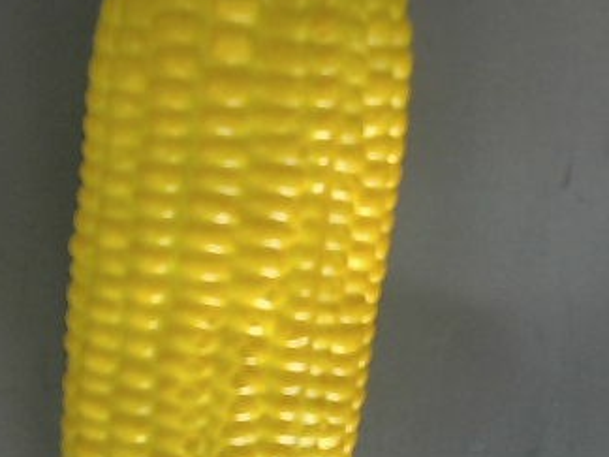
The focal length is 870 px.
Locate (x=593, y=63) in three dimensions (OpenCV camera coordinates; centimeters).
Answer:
(5.7, -3.3, 17.7)

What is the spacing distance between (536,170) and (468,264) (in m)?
0.023

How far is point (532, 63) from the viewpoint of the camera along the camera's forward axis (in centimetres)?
17.5

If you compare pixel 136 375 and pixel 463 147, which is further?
pixel 463 147

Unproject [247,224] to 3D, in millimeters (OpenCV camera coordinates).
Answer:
(-8, -1, 123)

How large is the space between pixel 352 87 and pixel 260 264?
2.9 cm

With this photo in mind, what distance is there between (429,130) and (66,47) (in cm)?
7.2

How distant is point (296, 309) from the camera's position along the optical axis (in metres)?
0.127

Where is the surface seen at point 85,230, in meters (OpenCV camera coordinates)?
(-0.034, 0.000, 0.133)

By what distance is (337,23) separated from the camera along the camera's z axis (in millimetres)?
123

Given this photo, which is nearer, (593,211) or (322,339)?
(322,339)

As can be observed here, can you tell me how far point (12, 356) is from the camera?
16.5 cm

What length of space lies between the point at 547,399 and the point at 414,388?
0.029 meters

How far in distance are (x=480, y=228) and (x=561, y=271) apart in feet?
0.065

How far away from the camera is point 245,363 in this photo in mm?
126

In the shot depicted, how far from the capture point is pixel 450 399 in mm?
181

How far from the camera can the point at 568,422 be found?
0.186 m

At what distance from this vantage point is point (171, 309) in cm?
12.4

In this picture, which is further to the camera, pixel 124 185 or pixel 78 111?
pixel 78 111

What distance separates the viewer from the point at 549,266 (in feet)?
0.594
